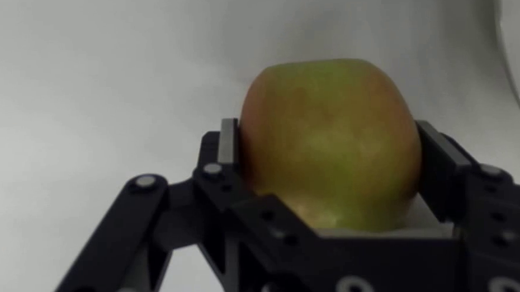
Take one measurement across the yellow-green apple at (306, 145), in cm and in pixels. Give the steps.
Actual size ≈ 6.3 cm
Edge pixels: (241, 145), (421, 145)
Apparent size = 421 − 241 = 180 px
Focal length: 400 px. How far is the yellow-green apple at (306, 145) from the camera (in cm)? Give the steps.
Distance from the camera = focal length × actual size ÷ apparent size = 400 × 6.3 ÷ 180 = 14.0 cm
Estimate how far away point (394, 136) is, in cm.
13.6
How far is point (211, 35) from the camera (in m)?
0.171
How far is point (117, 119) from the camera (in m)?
0.188
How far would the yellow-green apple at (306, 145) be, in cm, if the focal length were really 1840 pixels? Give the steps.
Distance from the camera = focal length × actual size ÷ apparent size = 1840 × 6.3 ÷ 180 = 64.4 cm
